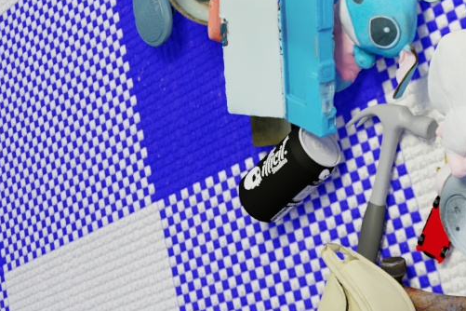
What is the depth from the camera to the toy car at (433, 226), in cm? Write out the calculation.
Edges: (439, 197), (417, 250)
Actual span across the view: about 7.1 cm
Span in pixels = sqrt((439 - 417)^2 + (250 - 197)^2) = 57 px
Focal length: about 850 px
Depth = focal length * actual span / span in pixels = 850 * 7.1 / 57 = 105.9 cm
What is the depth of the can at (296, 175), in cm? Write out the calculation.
Edges: (252, 217), (336, 136)
Actual span across the view: about 16.1 cm
Span in pixels = sqrt((336 - 252)^2 + (217 - 136)^2) = 117 px
Depth = focal length * actual span / span in pixels = 850 * 16.1 / 117 = 117.0 cm
